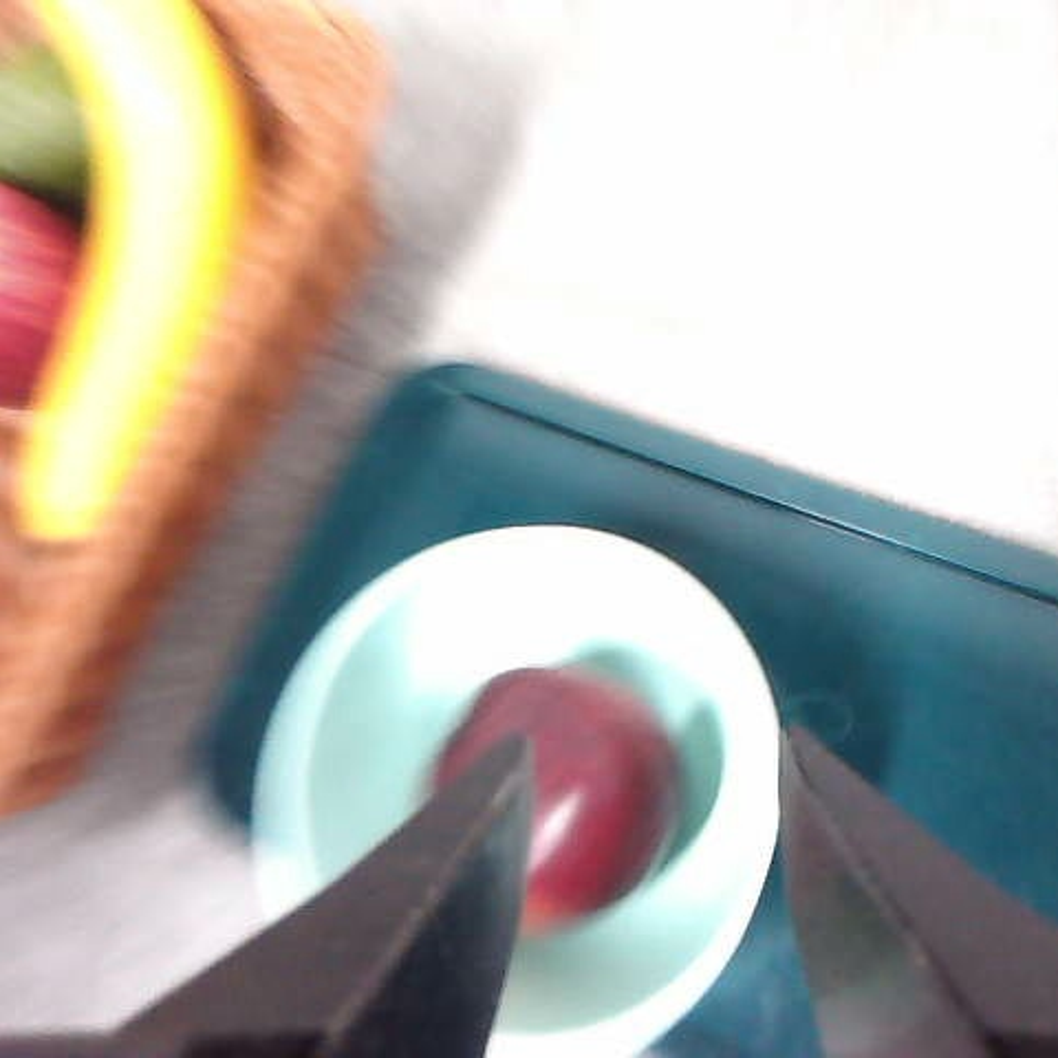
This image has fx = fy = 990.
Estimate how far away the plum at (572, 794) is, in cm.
23.1
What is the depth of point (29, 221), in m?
0.32
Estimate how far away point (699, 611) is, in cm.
23.4
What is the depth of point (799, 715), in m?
0.27
